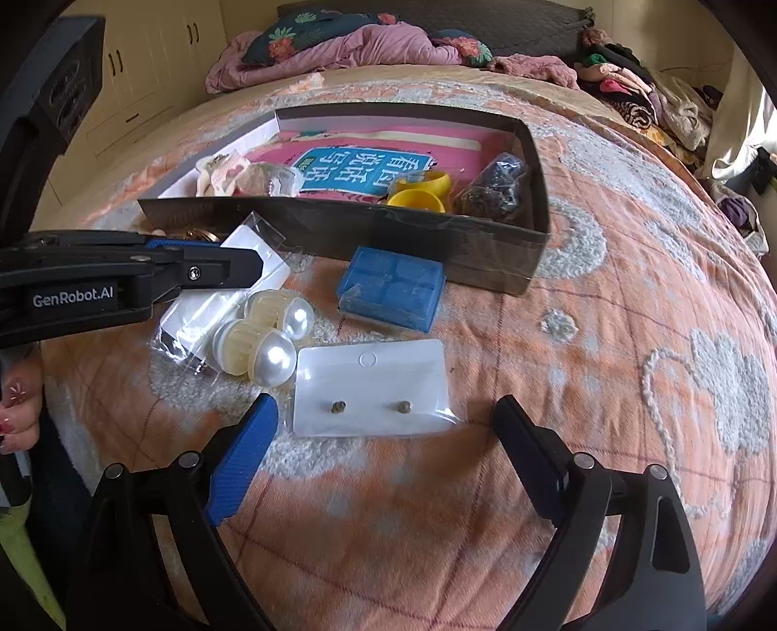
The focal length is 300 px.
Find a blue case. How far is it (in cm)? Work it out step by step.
Location: (391, 293)
Endpoints: (343, 276), (439, 299)
Apparent size = sqrt((439 - 343)^2 + (299 - 276)^2) = 99 px
Physical size: about 4.3 cm
Distance from the camera = focal length * physical size / apparent size = 300 * 4.3 / 99 = 13.0 cm
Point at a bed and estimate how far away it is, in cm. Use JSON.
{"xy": [607, 339], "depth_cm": 11.8}
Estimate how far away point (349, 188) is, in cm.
20.4
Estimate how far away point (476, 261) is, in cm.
13.3
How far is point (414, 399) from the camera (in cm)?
11.6
